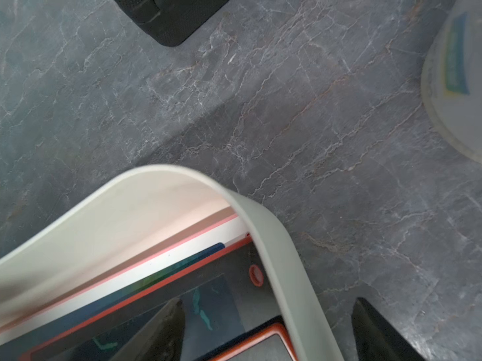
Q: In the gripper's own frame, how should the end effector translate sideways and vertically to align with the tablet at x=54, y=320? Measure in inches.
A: You'd move 6.5 in to the left and 2.8 in down.
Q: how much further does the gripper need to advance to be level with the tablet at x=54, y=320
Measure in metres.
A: 0.046 m or so.
